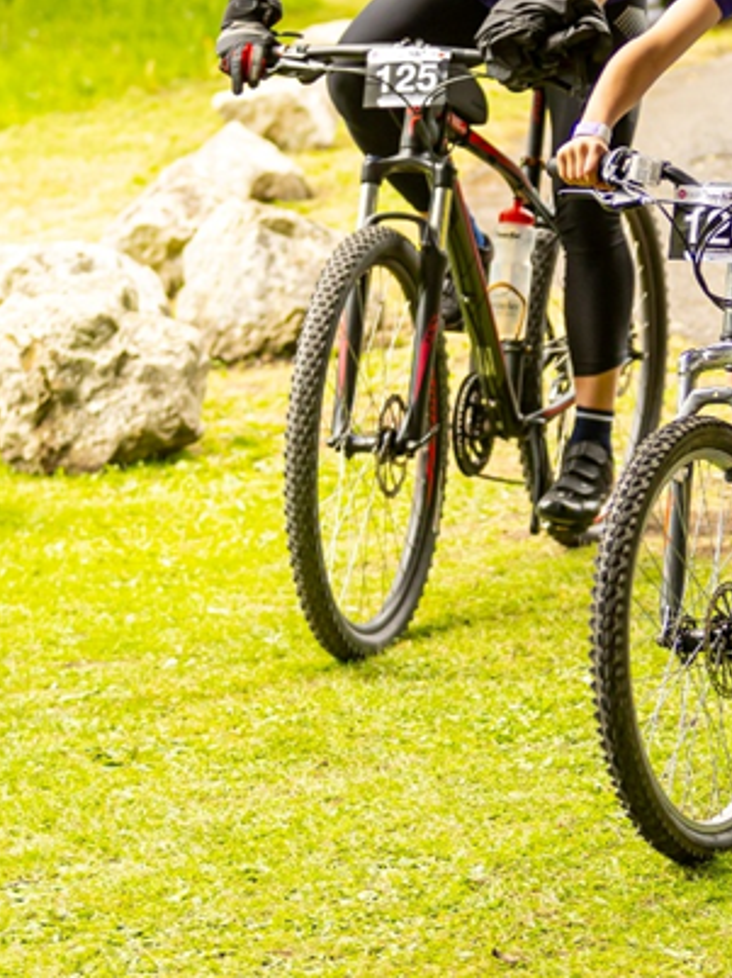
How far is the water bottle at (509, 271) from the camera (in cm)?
1087.5
